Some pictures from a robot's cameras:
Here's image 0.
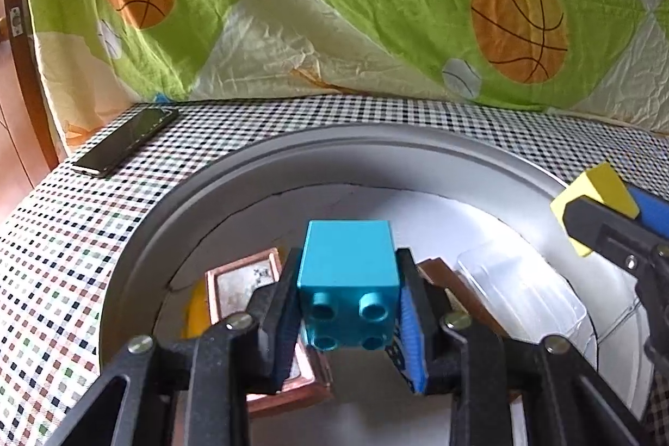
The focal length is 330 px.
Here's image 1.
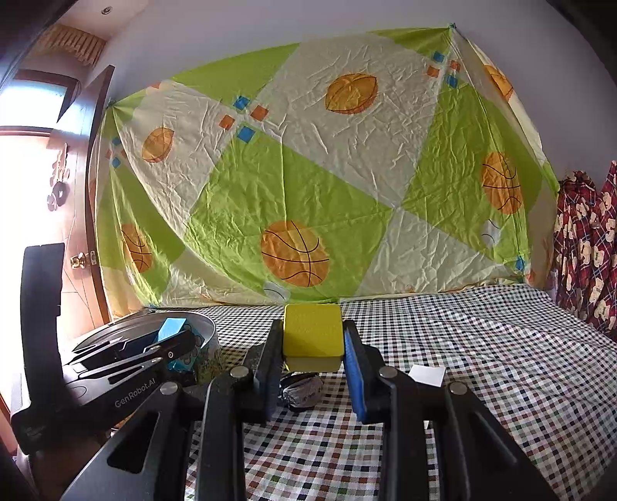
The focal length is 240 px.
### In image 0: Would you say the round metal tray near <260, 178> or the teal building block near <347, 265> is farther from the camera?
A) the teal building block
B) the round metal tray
B

